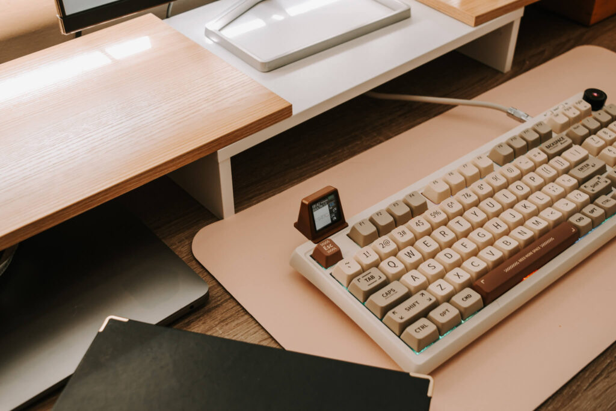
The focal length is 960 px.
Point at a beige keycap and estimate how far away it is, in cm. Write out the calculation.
Location: (409, 311)
Opposite edges: (387, 325), (434, 296)
Size in the image = sqrt((434 - 387)^2 + (325 - 296)^2) = 55 px
True size: about 3.8 cm
Distance from the camera = focal length * true size / size in the image = 960 * 3.8 / 55 = 66.3 cm
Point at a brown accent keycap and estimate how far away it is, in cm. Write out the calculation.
Location: (525, 262)
Opposite edges: (480, 293), (574, 227)
Size in the image = sqrt((574 - 480)^2 + (293 - 227)^2) = 115 px
True size: about 8.4 cm
Distance from the camera = focal length * true size / size in the image = 960 * 8.4 / 115 = 70.1 cm
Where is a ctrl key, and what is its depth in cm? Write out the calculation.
Location: (420, 334)
Opposite edges: (403, 340), (437, 328)
Size in the image = sqrt((437 - 403)^2 + (340 - 328)^2) = 36 px
True size: about 2.4 cm
Distance from the camera = focal length * true size / size in the image = 960 * 2.4 / 36 = 64.0 cm
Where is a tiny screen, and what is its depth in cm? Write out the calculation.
Location: (326, 211)
Opposite edges: (316, 230), (334, 194)
Size in the image = sqrt((334 - 316)^2 + (230 - 194)^2) = 40 px
True size: about 3.0 cm
Distance from the camera = focal length * true size / size in the image = 960 * 3.0 / 40 = 72.0 cm
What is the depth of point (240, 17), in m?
0.877
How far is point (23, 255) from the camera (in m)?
0.716
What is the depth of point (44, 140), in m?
0.701
